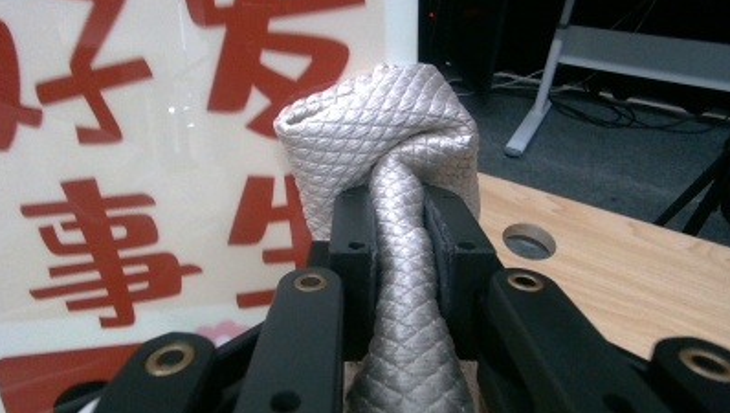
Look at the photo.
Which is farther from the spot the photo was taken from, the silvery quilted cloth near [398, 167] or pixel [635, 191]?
pixel [635, 191]

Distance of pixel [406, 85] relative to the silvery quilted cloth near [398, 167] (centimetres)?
2.0 centimeters

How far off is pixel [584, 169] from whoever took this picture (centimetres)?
145.2 centimeters

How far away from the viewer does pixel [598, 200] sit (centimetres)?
132.3 centimeters

